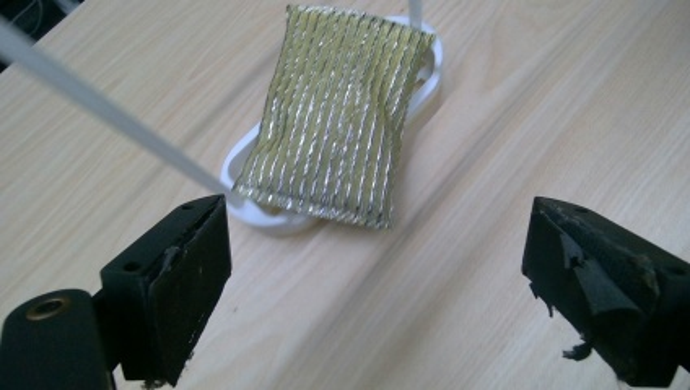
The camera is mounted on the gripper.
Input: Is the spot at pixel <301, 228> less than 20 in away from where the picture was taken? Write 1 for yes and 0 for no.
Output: 1
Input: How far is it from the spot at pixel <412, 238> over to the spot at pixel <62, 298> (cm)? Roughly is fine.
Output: They're about 17 cm apart.
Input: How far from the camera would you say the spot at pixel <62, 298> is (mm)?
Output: 63 mm, roughly.
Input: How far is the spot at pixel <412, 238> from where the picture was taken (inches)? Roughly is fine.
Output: I'd say 8 in.
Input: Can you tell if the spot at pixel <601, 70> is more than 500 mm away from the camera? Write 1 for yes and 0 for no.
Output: 0
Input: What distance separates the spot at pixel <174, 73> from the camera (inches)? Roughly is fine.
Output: Its depth is about 11 in.
